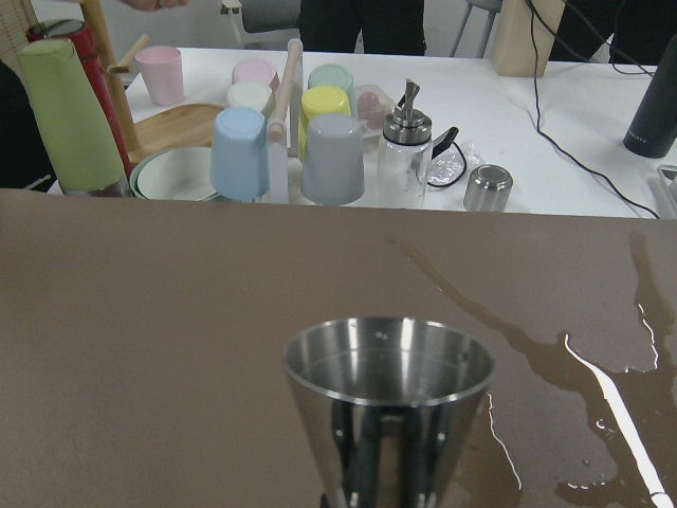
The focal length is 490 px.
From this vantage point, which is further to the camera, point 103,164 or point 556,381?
point 103,164

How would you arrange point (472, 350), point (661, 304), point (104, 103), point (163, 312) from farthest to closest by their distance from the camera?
point (104, 103), point (661, 304), point (163, 312), point (472, 350)

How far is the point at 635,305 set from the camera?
1.381 feet

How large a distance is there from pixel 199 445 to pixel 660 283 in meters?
0.412

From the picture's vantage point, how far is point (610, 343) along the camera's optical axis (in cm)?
39.1

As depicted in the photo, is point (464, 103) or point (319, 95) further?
point (464, 103)

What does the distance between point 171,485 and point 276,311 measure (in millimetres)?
148

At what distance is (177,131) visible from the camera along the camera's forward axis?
0.783 meters

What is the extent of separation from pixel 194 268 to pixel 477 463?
0.904 feet

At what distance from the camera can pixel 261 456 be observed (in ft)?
1.035

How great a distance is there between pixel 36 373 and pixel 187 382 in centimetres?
10.9

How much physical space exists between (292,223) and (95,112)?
0.785 feet

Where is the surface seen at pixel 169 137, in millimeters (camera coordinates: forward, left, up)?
(769, 265, 187)

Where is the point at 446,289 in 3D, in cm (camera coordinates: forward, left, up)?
(42.7, -9.4, -2.8)

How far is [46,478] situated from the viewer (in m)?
0.300

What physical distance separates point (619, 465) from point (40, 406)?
0.387 m

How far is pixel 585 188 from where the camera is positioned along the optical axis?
0.728m

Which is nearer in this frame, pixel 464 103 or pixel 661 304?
pixel 661 304

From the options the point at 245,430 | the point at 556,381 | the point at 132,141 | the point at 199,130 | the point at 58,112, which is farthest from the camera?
the point at 199,130

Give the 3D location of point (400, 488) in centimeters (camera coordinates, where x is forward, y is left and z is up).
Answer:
(18.2, -2.3, -8.6)

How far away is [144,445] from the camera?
31.8 centimetres

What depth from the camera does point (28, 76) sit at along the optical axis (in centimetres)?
46.2

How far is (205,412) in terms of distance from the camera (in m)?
0.337
